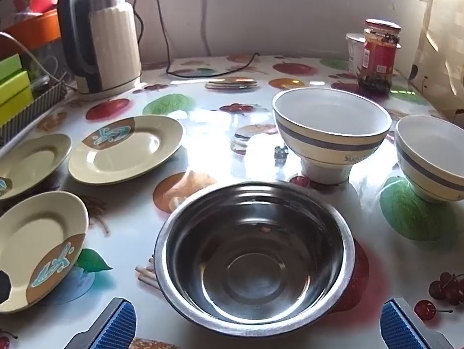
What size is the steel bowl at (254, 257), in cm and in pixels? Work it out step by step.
True size ≈ 12.8 cm
Opposite edges: (154, 255), (355, 262)
Apparent size = √((355 − 154)² + (262 − 255)²) = 201 px
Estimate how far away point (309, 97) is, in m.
0.290
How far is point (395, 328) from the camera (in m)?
0.094
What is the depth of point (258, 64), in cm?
59.2
